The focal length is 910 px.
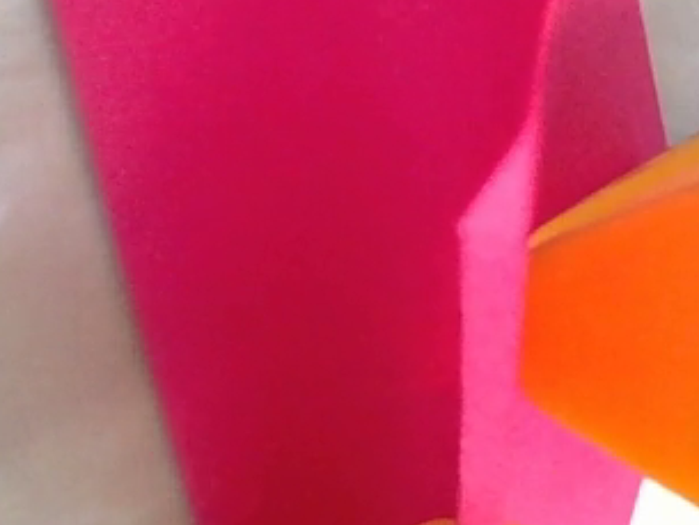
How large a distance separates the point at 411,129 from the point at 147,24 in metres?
0.033

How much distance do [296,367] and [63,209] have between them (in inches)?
1.09

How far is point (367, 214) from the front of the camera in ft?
0.330

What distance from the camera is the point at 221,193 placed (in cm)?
9.0

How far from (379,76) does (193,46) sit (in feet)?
0.075

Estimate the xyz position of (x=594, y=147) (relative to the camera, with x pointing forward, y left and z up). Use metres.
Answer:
(0.130, -0.036, 0.017)

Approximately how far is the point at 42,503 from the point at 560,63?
0.086 m

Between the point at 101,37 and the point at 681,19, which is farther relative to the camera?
the point at 681,19

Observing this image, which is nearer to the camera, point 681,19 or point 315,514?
point 315,514

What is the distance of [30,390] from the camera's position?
0.265 feet

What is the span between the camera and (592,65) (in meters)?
0.130

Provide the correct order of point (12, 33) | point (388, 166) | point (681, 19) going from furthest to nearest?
1. point (681, 19)
2. point (388, 166)
3. point (12, 33)

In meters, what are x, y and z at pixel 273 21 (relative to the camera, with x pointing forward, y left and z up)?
(0.094, 0.008, 0.025)

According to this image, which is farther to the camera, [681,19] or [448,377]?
[681,19]

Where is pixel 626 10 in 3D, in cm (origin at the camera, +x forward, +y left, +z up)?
(13.5, -4.3, 3.9)

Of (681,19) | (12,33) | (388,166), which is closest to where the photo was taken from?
(12,33)

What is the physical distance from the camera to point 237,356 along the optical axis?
0.298 feet

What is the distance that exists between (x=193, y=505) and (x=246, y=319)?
0.060 feet

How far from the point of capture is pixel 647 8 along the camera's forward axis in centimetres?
14.1

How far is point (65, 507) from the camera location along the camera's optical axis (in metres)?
0.082

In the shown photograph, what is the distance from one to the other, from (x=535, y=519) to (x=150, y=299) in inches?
2.29

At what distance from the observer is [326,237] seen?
0.097m

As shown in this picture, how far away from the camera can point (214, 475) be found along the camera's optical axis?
0.089 metres
